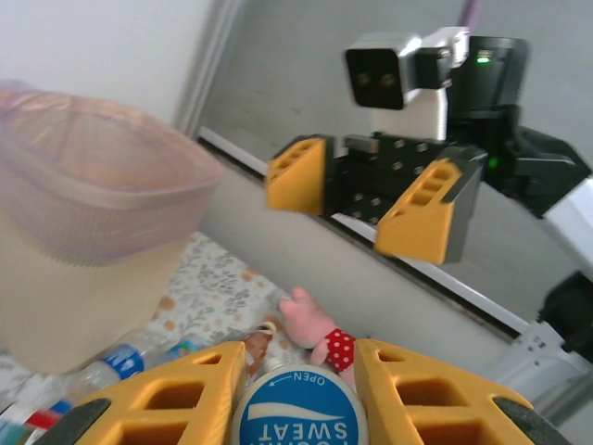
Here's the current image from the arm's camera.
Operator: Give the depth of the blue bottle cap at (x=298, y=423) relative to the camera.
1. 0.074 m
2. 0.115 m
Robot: 1
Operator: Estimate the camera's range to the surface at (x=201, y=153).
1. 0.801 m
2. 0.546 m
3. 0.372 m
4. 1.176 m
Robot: 2
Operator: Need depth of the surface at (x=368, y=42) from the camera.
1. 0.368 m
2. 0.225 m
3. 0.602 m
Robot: 2
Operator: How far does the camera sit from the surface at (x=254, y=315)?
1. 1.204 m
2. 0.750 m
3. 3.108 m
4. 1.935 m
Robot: 2
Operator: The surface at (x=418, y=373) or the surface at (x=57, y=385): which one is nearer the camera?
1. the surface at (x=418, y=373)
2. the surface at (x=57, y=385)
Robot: 1
